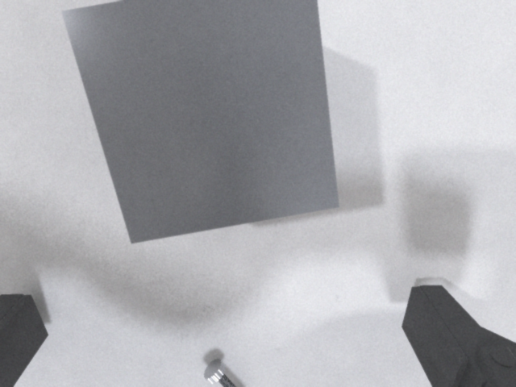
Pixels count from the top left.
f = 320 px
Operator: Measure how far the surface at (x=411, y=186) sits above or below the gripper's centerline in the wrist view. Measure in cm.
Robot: up: 3.4
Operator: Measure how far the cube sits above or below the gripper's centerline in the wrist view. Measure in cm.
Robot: up: 6.3
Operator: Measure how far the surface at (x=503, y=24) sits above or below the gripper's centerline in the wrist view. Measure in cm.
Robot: up: 7.6
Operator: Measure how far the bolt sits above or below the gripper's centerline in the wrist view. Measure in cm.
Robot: down: 2.2
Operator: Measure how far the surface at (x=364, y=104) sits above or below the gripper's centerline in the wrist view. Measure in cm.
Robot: up: 5.7
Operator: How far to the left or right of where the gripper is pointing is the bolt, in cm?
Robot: left: 0.3
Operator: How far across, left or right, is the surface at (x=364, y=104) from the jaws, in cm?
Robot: right: 4.0
